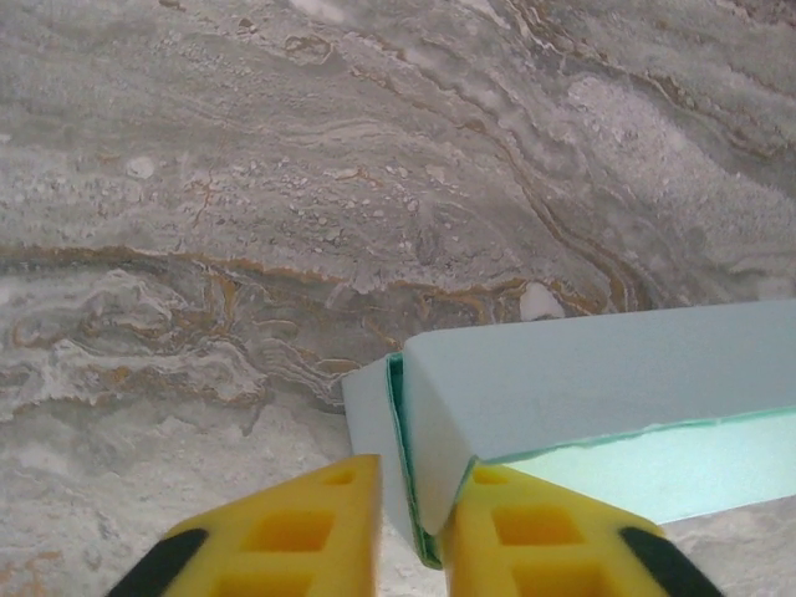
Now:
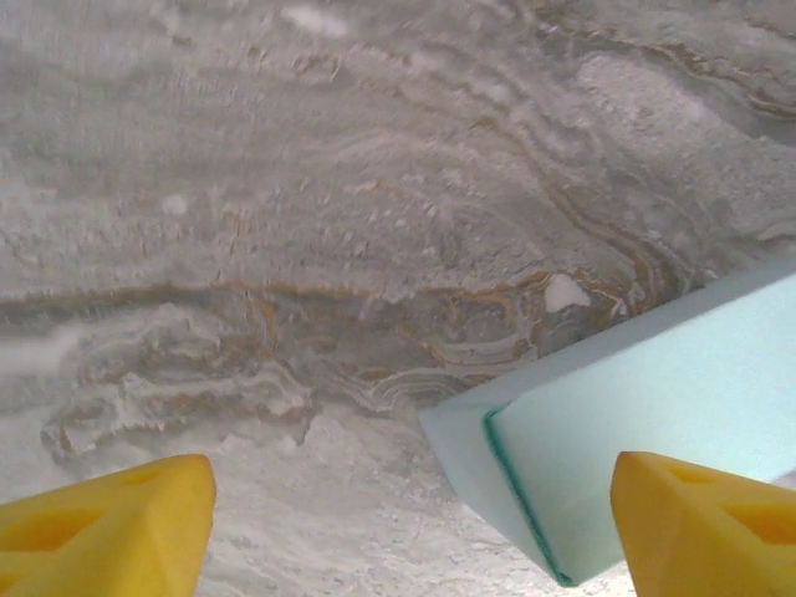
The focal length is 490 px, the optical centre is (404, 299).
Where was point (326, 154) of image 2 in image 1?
[308, 135]
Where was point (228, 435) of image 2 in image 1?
[167, 418]
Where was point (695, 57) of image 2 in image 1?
[680, 91]
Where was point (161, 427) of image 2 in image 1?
[92, 401]
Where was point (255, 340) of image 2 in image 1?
[210, 317]
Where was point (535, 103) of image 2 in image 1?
[525, 113]
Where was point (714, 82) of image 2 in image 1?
[696, 117]
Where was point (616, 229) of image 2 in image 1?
[595, 245]
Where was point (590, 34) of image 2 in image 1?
[582, 55]
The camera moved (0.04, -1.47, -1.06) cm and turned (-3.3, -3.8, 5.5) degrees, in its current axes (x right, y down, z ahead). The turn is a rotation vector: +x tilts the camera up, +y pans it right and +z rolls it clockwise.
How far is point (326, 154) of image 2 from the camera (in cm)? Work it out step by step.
Match in image 1: (308, 135)
Lens distortion: small
Without the rotation = (308, 135) rotated by (3.3, 3.8, -5.5) degrees = (323, 114)
Disparity in y = 114 - 154 = -40 px
Pixels from centre = 114 - 299 = -185 px
Depth = (focal length · move down - pixels from centre · move ahead) / disparity = (490 · (-1.47) - (-185) · (-1.06)) / (-40) = (-720.3 - 196.1) / (-40) = -916.4 / (-40) = 22.9 cm
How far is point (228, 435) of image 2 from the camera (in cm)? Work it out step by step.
Match in image 1: (167, 418)
Lens distortion: small
Without the rotation = (167, 418) rotated by (3.3, 3.8, -5.5) degrees = (219, 405)
Disparity in y = 405 - 435 = -30 px
Pixels from centre = 405 - 299 = 106 px
Depth = (focal length · move down - pixels from centre · move ahead) / disparity = (490 · (-1.47) - 106 · (-1.06)) / (-30) = (-720.3 - (-112.36)) / (-30) = -607.94 / (-30) = 20.3 cm
